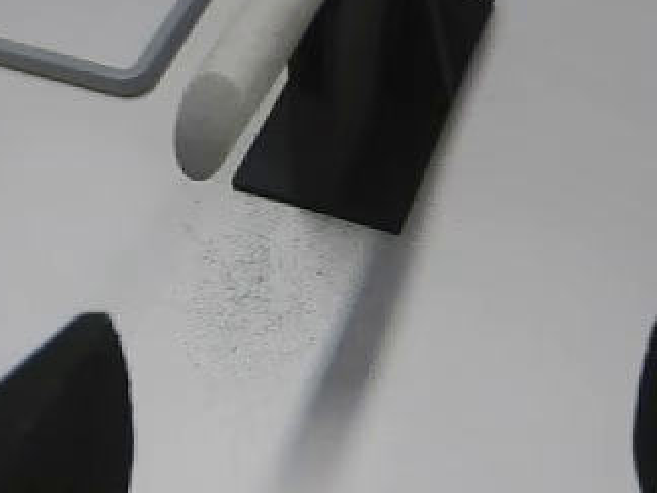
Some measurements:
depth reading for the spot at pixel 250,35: 0.284m
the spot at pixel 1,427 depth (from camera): 0.093m
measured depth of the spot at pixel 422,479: 0.362m
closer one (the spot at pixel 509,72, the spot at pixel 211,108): The spot at pixel 211,108
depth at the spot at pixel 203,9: 0.502m
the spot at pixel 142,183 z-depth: 0.440m
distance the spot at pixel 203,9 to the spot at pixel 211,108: 0.237m
